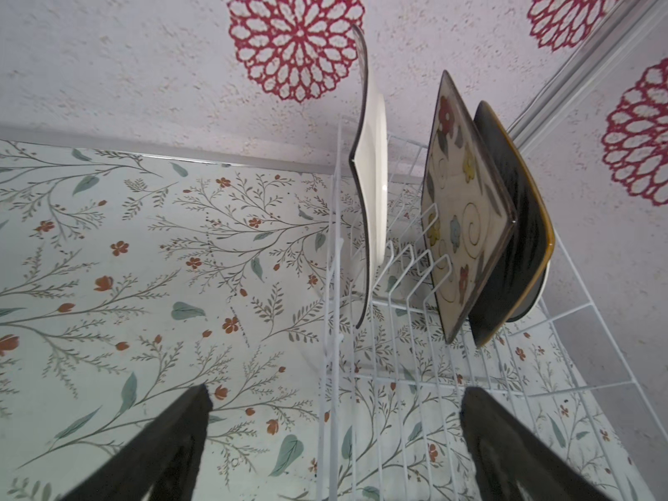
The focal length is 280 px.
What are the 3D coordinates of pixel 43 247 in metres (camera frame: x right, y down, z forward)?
(-0.286, -0.003, 0.280)

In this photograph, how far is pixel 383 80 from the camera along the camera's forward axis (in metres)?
0.426

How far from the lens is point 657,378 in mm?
397

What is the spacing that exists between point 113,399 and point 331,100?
0.428 meters

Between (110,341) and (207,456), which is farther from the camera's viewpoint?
(110,341)

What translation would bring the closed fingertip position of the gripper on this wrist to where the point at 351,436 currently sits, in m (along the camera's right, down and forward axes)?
(0.017, 0.123, 0.184)

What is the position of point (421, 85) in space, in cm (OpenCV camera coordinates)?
(14.2, -25.0, 44.4)

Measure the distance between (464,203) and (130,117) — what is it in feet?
1.456

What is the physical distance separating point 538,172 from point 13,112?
2.682 ft

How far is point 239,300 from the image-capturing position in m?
0.315

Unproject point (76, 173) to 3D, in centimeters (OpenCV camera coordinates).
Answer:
(-30.3, -8.5, 33.2)

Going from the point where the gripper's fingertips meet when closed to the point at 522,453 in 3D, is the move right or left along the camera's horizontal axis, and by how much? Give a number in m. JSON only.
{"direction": "right", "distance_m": 0.044}

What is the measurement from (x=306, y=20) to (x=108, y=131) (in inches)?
11.94

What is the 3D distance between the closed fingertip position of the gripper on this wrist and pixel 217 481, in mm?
208

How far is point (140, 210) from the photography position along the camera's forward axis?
33.4 centimetres

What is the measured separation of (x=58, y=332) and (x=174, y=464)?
257 mm

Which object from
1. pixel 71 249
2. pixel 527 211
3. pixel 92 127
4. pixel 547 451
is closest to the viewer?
pixel 547 451

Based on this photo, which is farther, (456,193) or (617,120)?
(617,120)

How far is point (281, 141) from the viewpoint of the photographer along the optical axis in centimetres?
47.2

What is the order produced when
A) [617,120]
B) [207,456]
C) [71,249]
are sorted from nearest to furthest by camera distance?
1. [207,456]
2. [71,249]
3. [617,120]

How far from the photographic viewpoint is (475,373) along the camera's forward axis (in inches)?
14.20

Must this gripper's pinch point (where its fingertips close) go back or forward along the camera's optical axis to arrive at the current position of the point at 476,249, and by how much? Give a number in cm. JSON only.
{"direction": "forward", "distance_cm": 15.1}

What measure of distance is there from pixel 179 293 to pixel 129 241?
0.264ft

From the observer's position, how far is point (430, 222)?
0.405 m

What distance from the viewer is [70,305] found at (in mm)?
262

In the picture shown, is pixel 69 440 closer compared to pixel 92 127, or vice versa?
pixel 69 440

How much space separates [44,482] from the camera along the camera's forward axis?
20.3 centimetres
